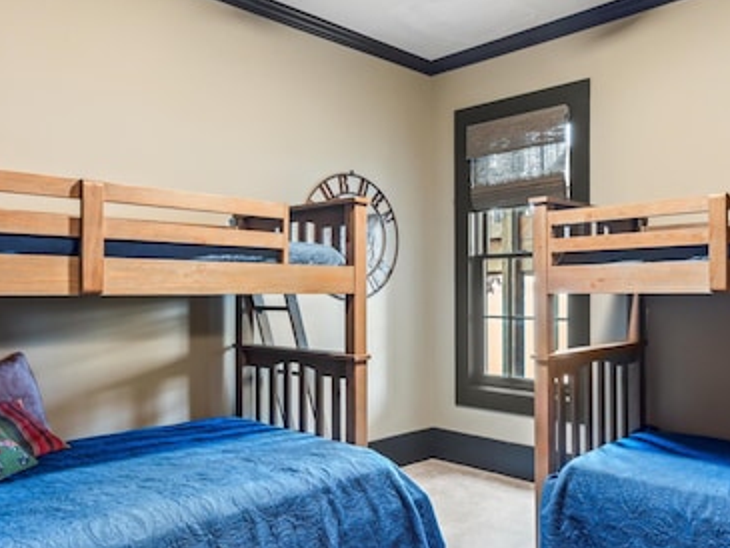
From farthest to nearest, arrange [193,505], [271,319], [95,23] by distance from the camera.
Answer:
[271,319]
[95,23]
[193,505]

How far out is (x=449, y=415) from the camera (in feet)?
14.8

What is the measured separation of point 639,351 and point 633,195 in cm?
89

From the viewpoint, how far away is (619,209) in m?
2.64

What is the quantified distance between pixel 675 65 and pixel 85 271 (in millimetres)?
3056

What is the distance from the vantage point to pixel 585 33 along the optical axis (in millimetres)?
3808

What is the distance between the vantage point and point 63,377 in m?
3.10

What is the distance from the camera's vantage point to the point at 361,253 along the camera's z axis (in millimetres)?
2929

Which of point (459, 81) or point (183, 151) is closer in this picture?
point (183, 151)

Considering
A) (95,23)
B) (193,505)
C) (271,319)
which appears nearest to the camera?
(193,505)

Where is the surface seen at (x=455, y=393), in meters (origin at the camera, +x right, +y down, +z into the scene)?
(0.64, 0.83, 4.47)

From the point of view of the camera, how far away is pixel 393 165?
4452 mm

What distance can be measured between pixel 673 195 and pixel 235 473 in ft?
8.62

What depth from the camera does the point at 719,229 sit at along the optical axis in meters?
2.26

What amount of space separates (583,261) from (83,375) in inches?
93.4

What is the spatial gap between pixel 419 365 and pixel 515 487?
1.09m

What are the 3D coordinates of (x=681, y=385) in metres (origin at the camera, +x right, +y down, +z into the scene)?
(1.70, 0.60, 3.32)

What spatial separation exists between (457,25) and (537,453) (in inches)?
103

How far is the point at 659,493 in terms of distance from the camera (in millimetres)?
2383

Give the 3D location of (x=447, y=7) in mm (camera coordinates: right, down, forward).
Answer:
(484, -1538, 3760)

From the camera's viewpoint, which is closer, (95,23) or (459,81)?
(95,23)

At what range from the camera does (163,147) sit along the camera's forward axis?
342 cm
